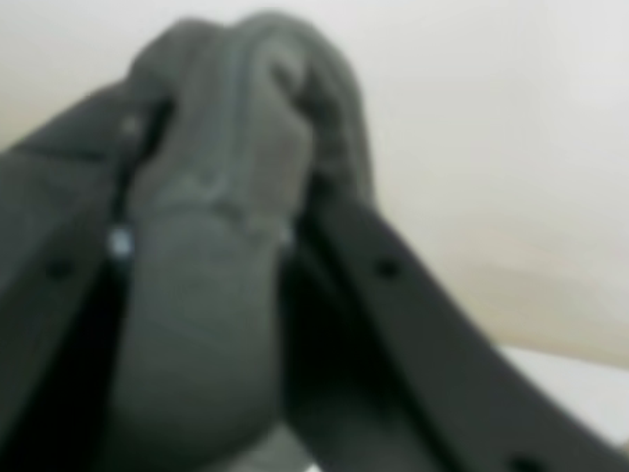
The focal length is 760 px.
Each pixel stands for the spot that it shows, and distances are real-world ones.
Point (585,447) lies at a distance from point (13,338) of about 5.2cm.
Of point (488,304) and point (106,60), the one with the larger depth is point (488,304).
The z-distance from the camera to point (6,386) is 6.5cm.
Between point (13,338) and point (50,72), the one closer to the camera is point (13,338).
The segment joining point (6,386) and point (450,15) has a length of 44.6cm.
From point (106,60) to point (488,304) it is 34.5cm.
